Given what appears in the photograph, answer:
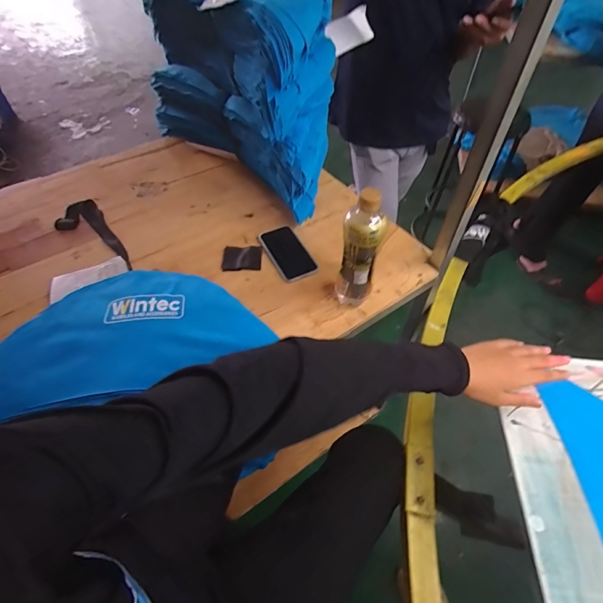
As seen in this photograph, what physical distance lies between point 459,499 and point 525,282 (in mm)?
1435

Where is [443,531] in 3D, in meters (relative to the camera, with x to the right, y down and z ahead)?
(0.444, 0.718, 1.124)

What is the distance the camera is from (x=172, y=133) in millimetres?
1052

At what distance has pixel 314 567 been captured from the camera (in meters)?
0.487

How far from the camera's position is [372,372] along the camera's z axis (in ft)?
1.283

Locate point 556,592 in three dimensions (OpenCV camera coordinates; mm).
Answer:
(270, 309, 381)

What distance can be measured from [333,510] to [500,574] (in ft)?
2.819

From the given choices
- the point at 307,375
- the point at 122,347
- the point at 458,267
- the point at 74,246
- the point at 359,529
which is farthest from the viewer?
the point at 458,267

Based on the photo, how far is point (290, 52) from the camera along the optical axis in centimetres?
55.9

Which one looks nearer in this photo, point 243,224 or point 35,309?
point 35,309

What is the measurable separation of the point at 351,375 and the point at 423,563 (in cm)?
33.9

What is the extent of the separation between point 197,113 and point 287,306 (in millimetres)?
755

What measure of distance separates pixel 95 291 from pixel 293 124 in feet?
1.511

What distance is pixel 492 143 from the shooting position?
0.510m

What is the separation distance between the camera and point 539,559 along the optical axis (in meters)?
0.399

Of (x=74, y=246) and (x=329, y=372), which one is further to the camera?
(x=74, y=246)

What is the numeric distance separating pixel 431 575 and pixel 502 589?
29.95 inches

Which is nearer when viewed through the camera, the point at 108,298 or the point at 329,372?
the point at 329,372

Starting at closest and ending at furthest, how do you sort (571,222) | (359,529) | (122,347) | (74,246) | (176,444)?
(176,444)
(359,529)
(122,347)
(74,246)
(571,222)

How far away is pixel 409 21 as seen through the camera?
34.23 inches

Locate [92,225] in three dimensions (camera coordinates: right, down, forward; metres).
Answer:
(-0.440, -0.159, 0.755)

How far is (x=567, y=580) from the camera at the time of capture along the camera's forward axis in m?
0.387

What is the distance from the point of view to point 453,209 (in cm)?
60.7
